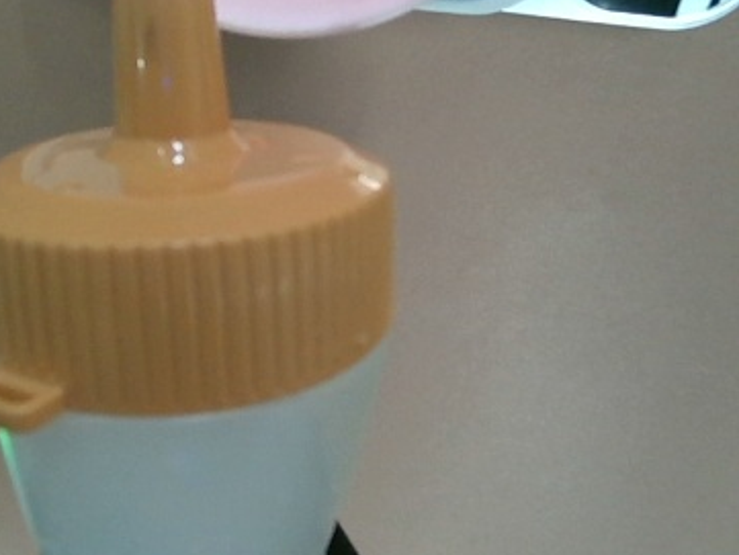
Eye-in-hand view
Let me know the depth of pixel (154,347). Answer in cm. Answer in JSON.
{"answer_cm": 7.4}
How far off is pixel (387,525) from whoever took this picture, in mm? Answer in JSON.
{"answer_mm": 380}
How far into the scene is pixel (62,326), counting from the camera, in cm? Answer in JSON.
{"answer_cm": 7.3}
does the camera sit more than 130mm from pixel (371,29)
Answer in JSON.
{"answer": true}
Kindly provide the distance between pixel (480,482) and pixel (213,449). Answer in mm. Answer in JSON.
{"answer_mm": 289}
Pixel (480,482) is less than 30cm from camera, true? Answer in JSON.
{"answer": false}
